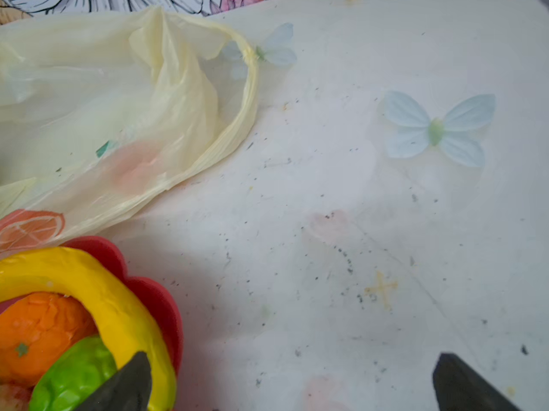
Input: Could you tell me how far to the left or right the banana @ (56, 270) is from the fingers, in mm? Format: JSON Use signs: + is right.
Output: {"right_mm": -152}
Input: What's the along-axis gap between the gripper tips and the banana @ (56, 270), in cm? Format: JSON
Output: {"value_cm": 9.0}
